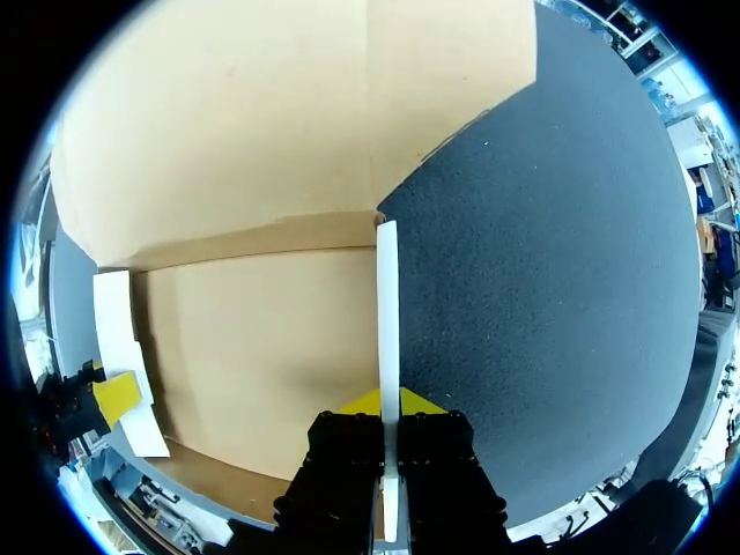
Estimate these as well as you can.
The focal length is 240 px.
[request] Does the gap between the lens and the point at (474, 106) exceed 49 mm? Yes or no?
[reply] Yes.
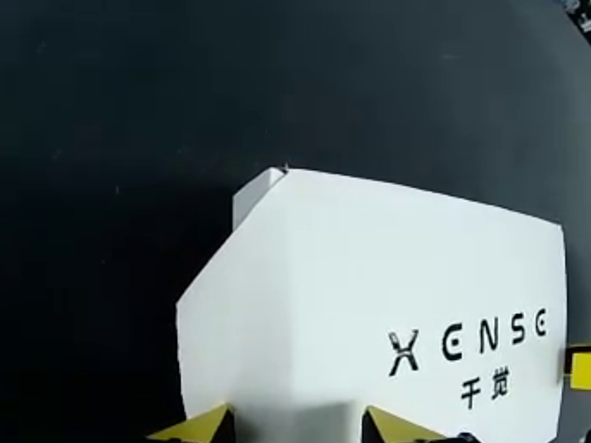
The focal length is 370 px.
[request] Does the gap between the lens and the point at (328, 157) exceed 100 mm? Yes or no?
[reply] Yes.
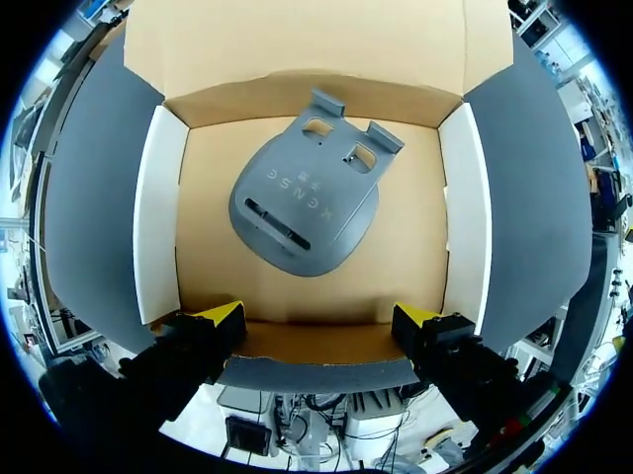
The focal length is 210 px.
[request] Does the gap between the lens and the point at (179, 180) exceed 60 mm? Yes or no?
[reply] Yes.
